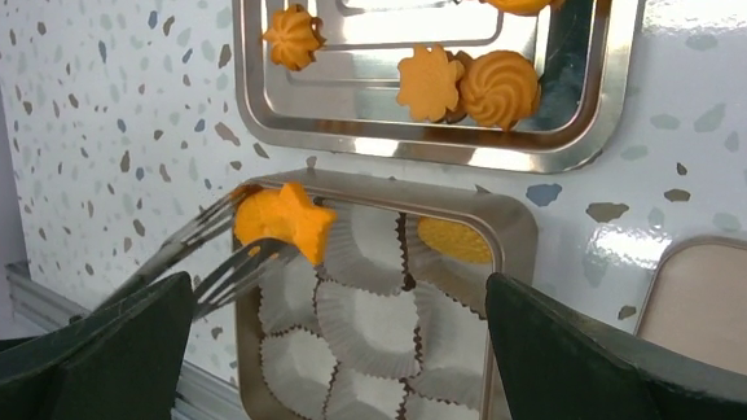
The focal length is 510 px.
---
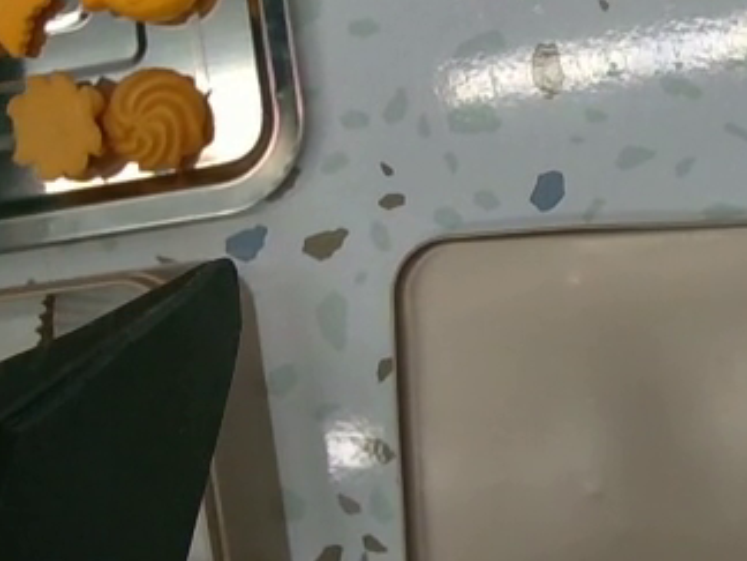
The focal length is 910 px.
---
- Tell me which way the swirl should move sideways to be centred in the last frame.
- right
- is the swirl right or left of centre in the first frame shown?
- right
